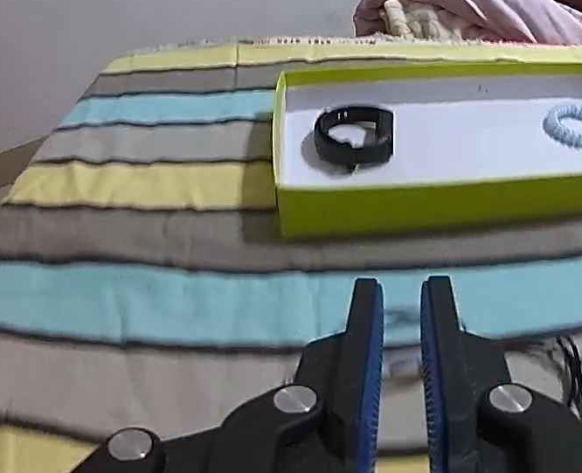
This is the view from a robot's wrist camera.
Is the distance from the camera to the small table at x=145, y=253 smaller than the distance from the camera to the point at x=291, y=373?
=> no
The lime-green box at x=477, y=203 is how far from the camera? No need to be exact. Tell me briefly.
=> It's 28 cm away.
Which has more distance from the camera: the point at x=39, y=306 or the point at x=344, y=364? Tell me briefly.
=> The point at x=39, y=306, I'd say.
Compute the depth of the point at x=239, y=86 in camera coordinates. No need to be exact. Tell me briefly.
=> Around 44 cm.
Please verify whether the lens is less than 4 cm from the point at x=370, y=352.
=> no
